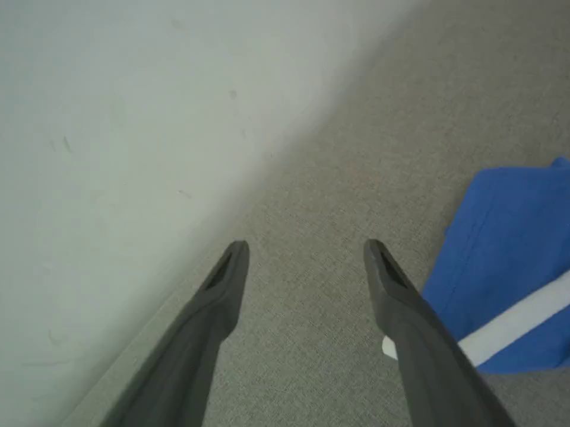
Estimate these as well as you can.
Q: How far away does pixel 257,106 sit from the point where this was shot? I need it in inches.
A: 14.4 in
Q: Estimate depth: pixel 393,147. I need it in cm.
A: 26.9 cm
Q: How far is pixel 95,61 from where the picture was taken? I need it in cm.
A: 23.6 cm
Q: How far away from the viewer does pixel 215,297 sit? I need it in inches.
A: 3.4 in
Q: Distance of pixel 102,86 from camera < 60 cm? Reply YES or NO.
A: YES
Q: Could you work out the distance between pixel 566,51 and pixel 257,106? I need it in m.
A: 0.330 m
